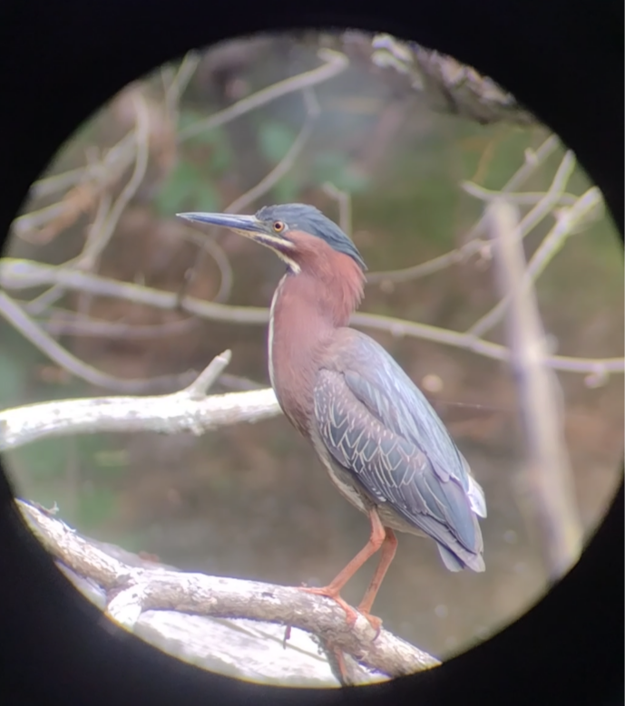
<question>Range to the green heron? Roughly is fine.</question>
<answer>24 inches</answer>
